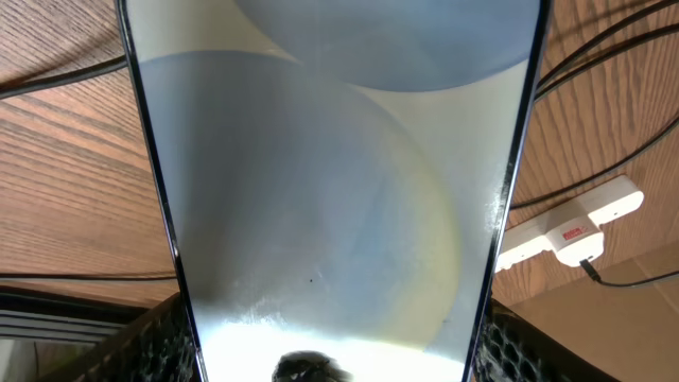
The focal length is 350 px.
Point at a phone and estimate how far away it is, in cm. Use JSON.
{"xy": [335, 110], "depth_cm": 6.3}
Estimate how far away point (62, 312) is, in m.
0.30
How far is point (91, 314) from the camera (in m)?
0.32
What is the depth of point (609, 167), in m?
0.35
